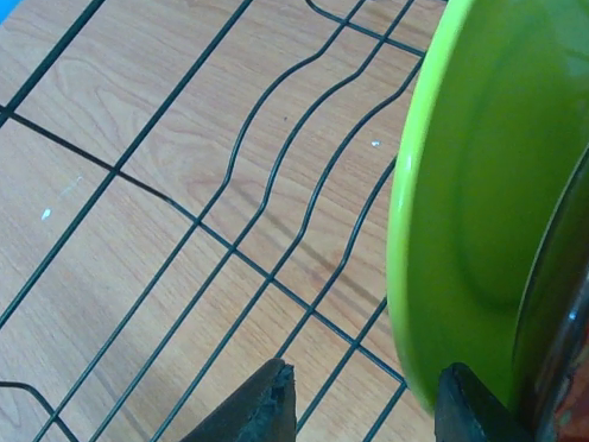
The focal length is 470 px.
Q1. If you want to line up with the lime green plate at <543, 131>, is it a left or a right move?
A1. right

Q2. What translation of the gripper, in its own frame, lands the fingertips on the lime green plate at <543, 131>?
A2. 40 mm to the right / 42 mm up / 37 mm forward

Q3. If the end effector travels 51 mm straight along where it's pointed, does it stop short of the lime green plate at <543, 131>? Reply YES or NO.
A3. NO

